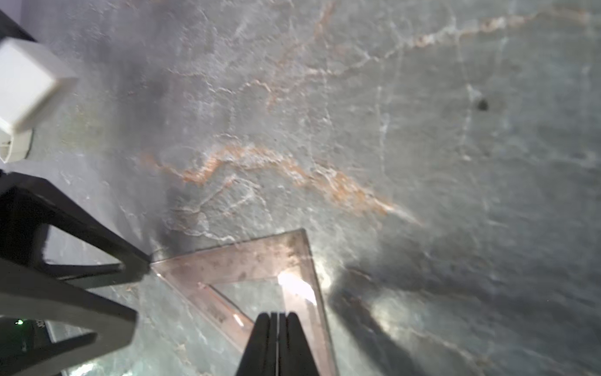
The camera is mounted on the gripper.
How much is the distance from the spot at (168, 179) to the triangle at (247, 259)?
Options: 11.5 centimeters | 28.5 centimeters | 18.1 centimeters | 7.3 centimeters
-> 7.3 centimeters
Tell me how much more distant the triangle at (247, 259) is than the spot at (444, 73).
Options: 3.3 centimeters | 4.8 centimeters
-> 4.8 centimeters
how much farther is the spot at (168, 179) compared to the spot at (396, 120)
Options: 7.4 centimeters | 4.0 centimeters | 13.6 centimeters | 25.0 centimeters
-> 7.4 centimeters
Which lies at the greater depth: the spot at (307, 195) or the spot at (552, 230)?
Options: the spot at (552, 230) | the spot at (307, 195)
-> the spot at (307, 195)
